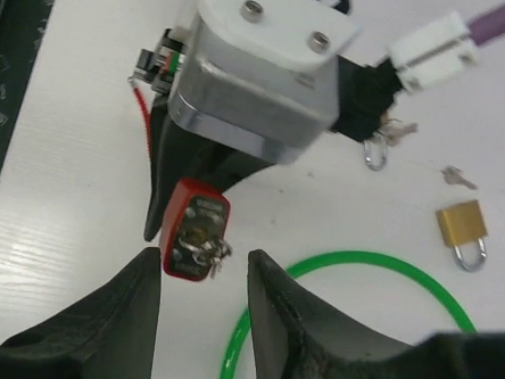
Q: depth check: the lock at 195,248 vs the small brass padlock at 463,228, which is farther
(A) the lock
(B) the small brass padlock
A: B
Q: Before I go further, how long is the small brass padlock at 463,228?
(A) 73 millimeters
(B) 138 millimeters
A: A
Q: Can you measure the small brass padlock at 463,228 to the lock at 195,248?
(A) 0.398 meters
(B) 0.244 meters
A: A
